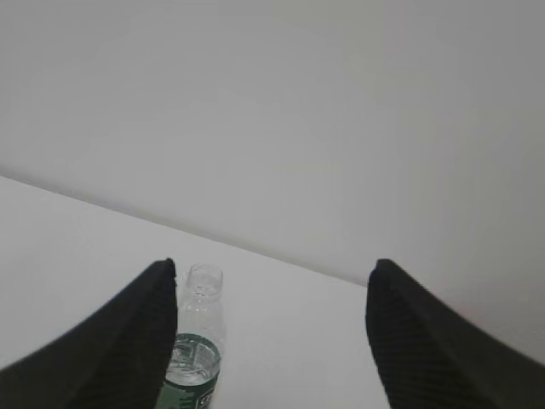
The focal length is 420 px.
**Question:** What's the camera depth reading for the point at x=444, y=28?
A: 12.6 cm
B: 50.6 cm
C: 20.1 cm
D: 31.8 cm
**Answer:** B

**Question:** Depth of the point at x=293, y=50 from the viewer?
A: 55.0 cm
B: 100.7 cm
**Answer:** A

**Question:** Is the camera more than 40 cm away from the point at x=110, y=82?
A: Yes
B: No
**Answer:** A

**Question:** Please tell me the depth of the point at x=27, y=190 as seen from the camera.
A: 69.3 cm
B: 27.3 cm
C: 43.5 cm
**Answer:** A

**Question:** what depth is the point at x=272, y=147 at
A: 62.3 cm
B: 94.1 cm
**Answer:** A

